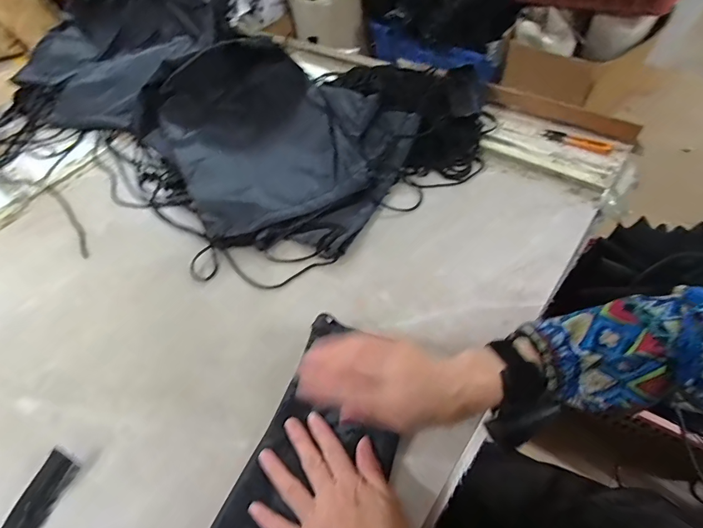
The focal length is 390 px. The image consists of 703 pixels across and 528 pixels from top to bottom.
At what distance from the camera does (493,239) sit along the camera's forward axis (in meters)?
0.53

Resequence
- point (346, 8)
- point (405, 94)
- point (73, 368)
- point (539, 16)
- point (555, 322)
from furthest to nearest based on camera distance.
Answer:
point (346, 8) > point (539, 16) > point (405, 94) > point (73, 368) > point (555, 322)

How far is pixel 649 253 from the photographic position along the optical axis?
723 mm

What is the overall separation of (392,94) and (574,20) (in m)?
1.06

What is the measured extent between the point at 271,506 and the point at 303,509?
0.107ft

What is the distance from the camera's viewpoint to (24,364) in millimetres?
477

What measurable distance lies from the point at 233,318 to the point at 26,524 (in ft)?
0.90

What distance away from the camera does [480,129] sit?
0.64 m

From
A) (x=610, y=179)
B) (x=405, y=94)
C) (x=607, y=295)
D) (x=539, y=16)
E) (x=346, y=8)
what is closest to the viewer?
(x=610, y=179)

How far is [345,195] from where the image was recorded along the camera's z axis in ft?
1.87

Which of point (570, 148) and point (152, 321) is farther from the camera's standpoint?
point (570, 148)

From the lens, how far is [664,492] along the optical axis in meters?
0.93

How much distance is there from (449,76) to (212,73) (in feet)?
1.56

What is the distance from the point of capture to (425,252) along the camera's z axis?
0.52 metres

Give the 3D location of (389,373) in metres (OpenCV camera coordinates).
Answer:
(0.033, 0.096, 0.338)

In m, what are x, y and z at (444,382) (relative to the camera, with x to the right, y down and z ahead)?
(0.084, 0.106, 0.346)

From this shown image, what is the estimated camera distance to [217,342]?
1.560 ft

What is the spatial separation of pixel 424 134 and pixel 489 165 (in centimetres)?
11.3

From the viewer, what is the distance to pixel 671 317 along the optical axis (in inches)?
12.59

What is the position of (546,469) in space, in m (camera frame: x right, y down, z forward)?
(0.269, 0.283, 0.532)

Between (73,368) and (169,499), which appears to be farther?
(73,368)

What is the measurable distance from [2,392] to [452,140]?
694mm

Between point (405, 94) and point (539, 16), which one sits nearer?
point (405, 94)
